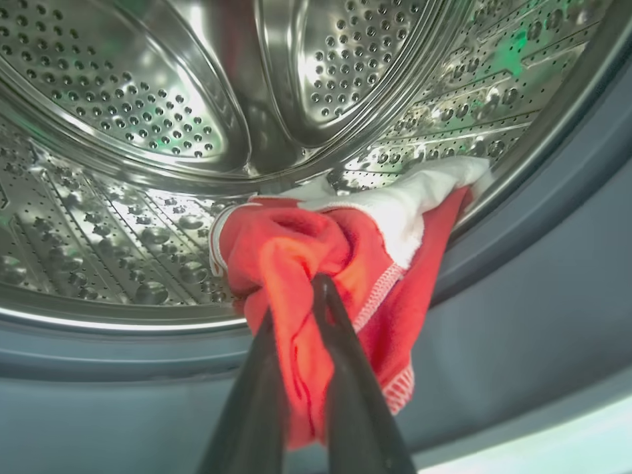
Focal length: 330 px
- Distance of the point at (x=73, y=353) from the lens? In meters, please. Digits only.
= 0.157
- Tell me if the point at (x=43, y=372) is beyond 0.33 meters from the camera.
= no
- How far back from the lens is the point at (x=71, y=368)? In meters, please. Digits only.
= 0.153
